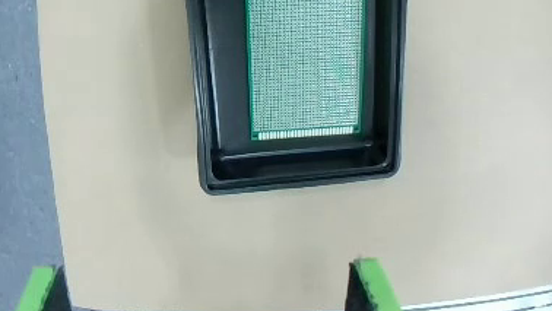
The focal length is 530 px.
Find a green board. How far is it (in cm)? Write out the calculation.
Pixel: (305, 13)
Edges: (247, 55), (364, 50)
Span in pixels = √((364 - 247)² + (55 - 50)²) = 117 px
Physical span ≈ 8.1 cm
Distance from the camera = focal length × physical span / span in pixels = 530 × 8.1 / 117 = 36.7 cm
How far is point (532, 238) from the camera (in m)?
0.419
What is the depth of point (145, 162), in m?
0.384
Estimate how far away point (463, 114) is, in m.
0.369
